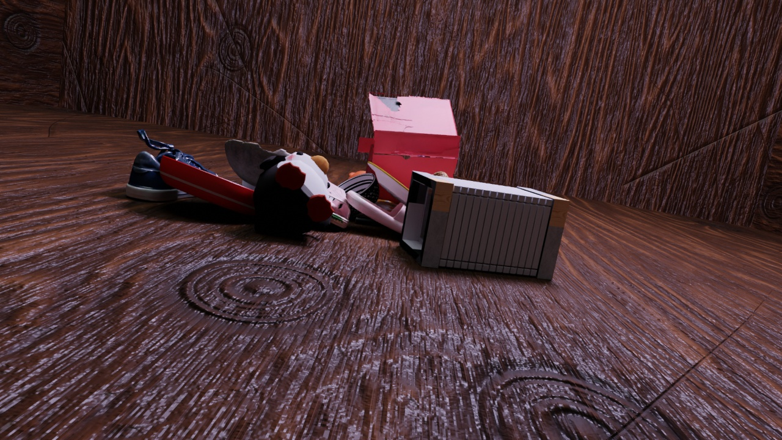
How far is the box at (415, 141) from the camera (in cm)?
134.1
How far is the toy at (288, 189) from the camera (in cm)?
102.0
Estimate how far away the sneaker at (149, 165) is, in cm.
118.7
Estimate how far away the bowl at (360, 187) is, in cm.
126.9
